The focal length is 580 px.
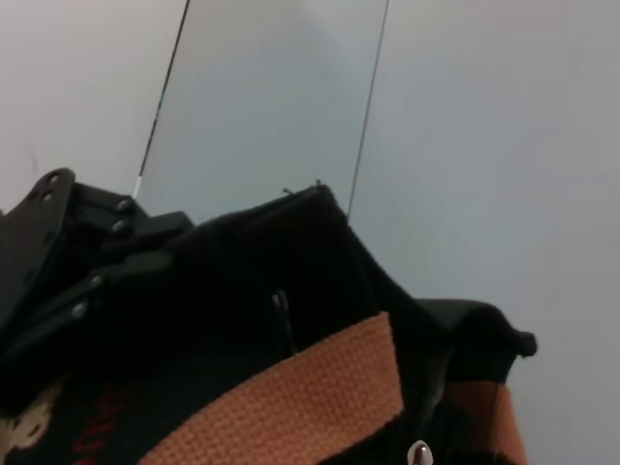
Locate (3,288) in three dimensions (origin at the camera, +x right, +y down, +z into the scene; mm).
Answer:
(-90, 16, 171)

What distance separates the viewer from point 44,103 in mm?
824

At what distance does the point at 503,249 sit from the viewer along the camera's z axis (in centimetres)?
54.2

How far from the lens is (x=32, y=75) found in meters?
0.810

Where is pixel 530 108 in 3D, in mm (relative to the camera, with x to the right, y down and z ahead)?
(204, -120, 565)

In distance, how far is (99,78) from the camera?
873mm

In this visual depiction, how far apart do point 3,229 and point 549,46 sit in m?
0.529

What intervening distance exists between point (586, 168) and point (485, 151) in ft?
0.312

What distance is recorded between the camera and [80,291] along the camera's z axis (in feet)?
0.526

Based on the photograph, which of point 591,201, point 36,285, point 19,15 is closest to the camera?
point 36,285

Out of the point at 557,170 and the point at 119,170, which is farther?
the point at 119,170

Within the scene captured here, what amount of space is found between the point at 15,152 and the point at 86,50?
180 millimetres

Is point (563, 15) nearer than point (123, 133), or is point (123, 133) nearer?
point (563, 15)

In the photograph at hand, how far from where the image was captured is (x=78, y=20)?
0.843 meters

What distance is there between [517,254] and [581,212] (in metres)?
0.064

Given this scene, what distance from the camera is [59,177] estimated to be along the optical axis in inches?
7.75

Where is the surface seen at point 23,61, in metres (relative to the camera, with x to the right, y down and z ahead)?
(-0.396, -0.233, 0.801)

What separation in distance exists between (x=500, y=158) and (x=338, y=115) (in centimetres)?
21.1

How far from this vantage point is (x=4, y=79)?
2.580ft

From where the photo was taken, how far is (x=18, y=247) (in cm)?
18.1

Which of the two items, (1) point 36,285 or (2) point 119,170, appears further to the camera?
(2) point 119,170

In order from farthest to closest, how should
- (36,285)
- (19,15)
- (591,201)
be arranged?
(19,15), (591,201), (36,285)

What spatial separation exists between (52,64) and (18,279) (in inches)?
29.82
